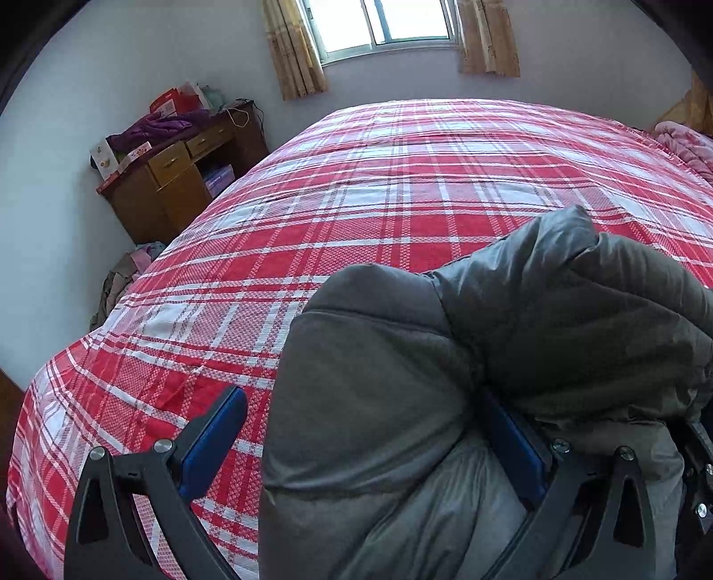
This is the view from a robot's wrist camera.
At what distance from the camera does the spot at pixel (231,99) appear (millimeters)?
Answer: ~1482 millimeters.
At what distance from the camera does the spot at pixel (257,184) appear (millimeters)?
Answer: ~383 millimeters.
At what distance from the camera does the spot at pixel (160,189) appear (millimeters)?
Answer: ~978 millimeters.
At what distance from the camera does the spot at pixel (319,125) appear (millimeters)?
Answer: ~720 millimeters.
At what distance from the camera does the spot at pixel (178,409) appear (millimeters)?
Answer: ~141 millimeters.
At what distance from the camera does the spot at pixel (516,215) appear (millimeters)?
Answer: ~192 millimeters.
